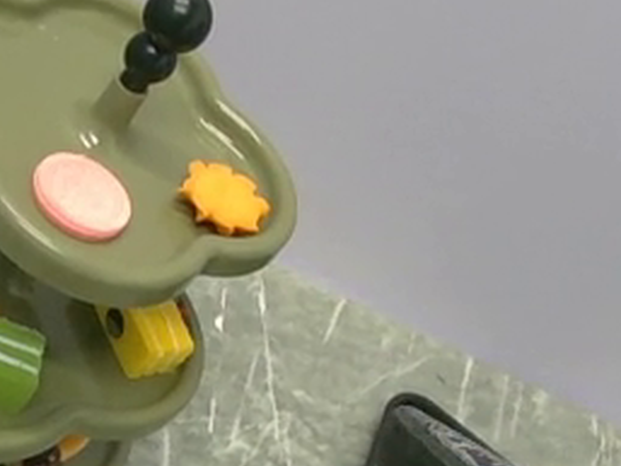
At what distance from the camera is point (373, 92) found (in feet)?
2.427

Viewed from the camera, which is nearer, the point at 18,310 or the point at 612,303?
the point at 18,310

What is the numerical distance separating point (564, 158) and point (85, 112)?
45.9cm

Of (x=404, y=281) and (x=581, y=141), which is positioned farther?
(x=404, y=281)

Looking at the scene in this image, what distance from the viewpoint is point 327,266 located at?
2.853ft

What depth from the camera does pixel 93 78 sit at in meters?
0.450

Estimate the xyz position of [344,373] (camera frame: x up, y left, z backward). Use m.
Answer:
(-0.121, -0.027, -0.826)

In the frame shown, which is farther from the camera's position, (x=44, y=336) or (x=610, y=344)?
(x=610, y=344)

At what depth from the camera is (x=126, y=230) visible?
15.76 inches

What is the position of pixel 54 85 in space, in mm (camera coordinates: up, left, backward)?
(68, 118, -431)

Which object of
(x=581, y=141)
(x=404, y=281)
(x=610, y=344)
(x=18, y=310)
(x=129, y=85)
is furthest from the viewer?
(x=610, y=344)

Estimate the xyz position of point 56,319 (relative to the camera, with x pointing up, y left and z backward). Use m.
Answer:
(-0.047, 0.136, -0.495)

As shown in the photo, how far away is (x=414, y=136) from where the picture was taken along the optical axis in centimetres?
76.7

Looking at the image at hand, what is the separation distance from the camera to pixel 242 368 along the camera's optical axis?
2.485 feet

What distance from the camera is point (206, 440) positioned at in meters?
0.691

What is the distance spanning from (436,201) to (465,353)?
19.7 cm

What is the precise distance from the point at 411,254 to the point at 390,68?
0.196 metres

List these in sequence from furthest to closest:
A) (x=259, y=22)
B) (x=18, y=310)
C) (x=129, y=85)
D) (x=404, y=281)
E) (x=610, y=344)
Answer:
(x=610, y=344), (x=404, y=281), (x=259, y=22), (x=18, y=310), (x=129, y=85)

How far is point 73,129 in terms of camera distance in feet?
1.382

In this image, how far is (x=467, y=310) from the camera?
0.907m

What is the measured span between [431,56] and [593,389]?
436 mm

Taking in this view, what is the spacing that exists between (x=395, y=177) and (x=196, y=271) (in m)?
0.415

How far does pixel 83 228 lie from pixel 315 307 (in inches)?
19.21
